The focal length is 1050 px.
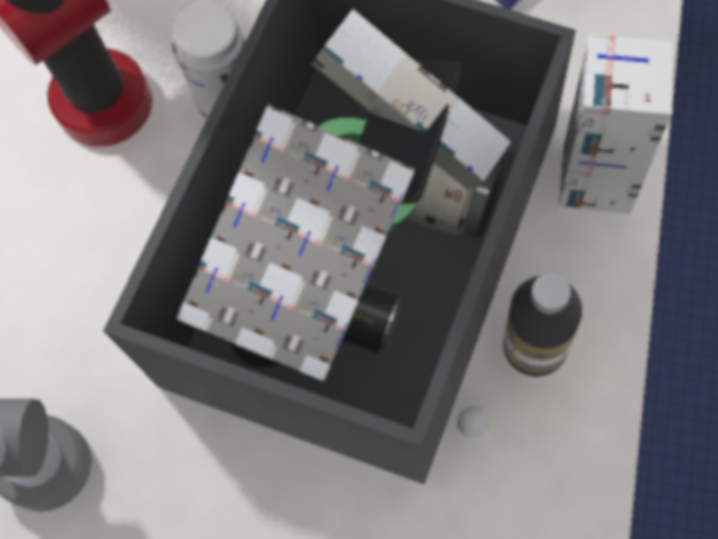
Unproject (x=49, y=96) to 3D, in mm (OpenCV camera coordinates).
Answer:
(-301, -168, 1058)

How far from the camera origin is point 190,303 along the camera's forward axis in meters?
0.86

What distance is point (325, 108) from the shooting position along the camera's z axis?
1.07 meters

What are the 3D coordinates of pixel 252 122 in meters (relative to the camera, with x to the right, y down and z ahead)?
(-0.095, -0.132, 0.959)

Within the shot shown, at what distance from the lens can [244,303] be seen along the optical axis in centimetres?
85.8

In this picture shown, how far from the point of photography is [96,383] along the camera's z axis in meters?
0.98

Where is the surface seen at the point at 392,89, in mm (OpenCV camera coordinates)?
(28, -151, 889)

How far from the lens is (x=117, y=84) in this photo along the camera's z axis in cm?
103.9

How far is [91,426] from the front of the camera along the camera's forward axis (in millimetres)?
971

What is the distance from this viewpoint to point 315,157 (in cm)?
85.4

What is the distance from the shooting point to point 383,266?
39.48 inches

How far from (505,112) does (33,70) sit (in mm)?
484

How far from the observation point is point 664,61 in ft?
2.77

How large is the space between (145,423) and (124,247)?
17.5 centimetres
